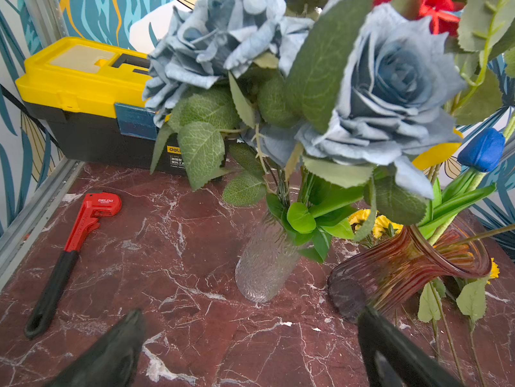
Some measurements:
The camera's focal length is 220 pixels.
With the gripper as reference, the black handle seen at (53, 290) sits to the left.
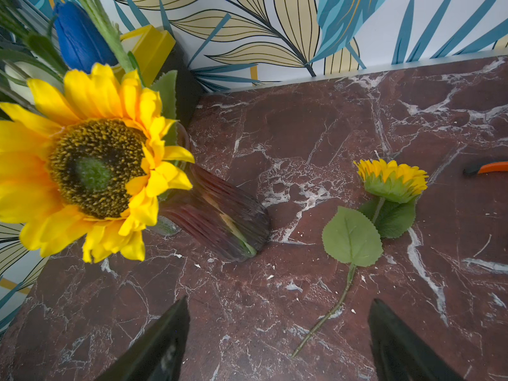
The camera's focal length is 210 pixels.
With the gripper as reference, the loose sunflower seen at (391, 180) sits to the right.
